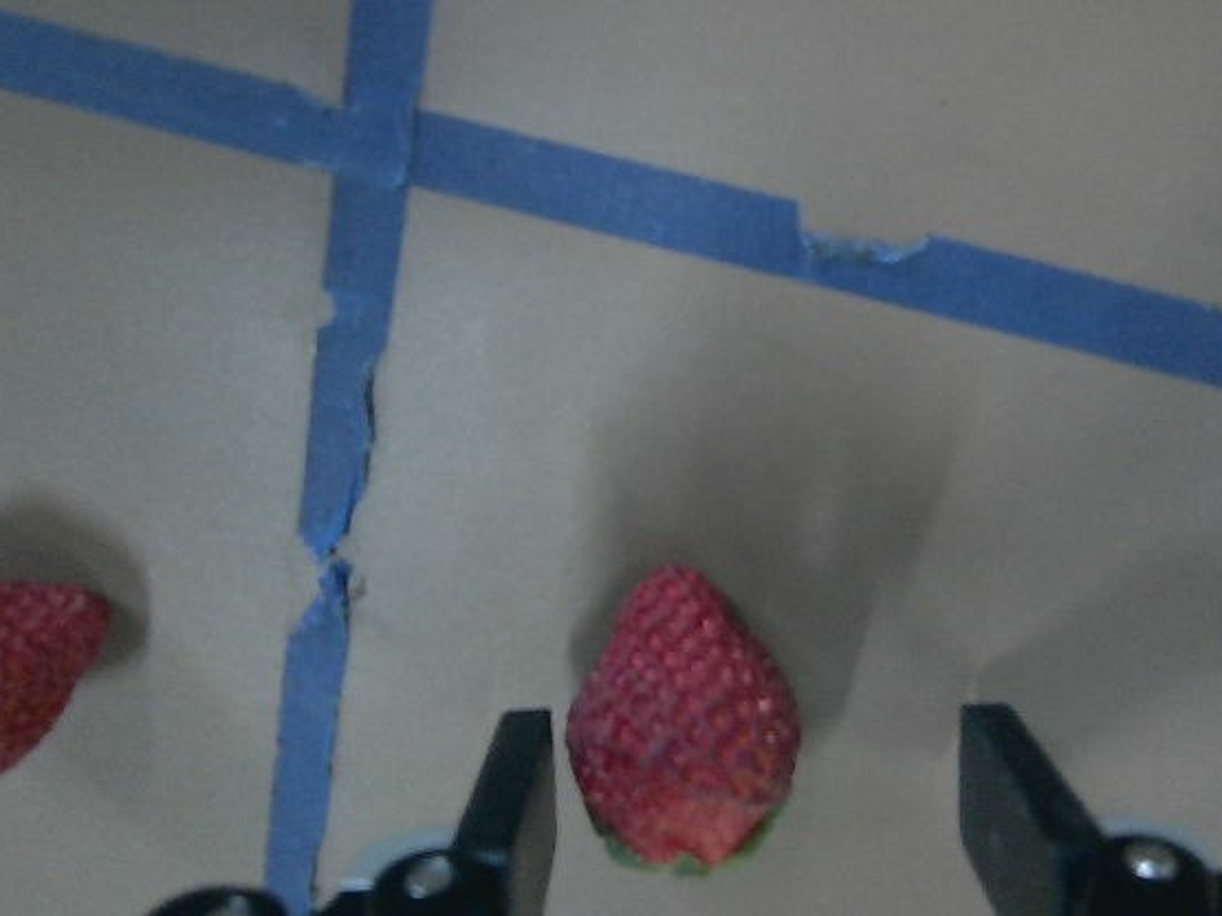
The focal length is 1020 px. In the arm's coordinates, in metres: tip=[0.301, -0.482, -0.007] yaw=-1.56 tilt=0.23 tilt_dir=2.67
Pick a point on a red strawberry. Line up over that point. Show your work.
Red strawberry: pixel (681, 723)
Where the gripper would land: (754, 758)
Error right in the image ≈ -0.008 m
Error up in the image ≈ 0.025 m
Image right, in the arm's axes = (cos(yaw), sin(yaw)) = (cos(-1.56), sin(-1.56)) = (0.011, -1.000)
Image up, in the arm's axes = (-sin(yaw), cos(yaw)) = (1.000, 0.011)
Move = error right × image right + error up × image up = -0.008 × (0.011, -1.000) + 0.025 × (1.000, 0.011) = (0.025, 0.008) m
Target = tip + move = (0.301, -0.482) + (0.025, 0.008) = (0.326, -0.474) m
Length of the move = √(0.025² + 0.008²) = 0.026 m
Lined up before moving (within 0.02 m)? 0.026 ≥ 0.02, so no
